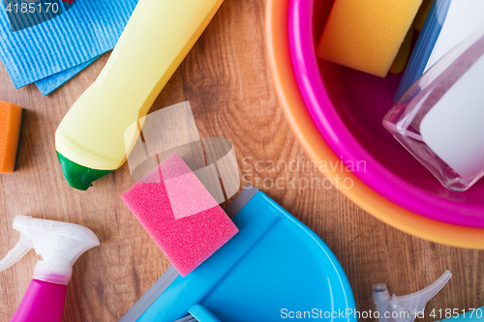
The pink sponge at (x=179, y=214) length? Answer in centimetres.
9.2
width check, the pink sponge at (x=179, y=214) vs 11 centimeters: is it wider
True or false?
false
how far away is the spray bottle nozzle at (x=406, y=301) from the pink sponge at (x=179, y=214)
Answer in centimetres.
22.6
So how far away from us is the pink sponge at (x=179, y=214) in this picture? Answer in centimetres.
32.9
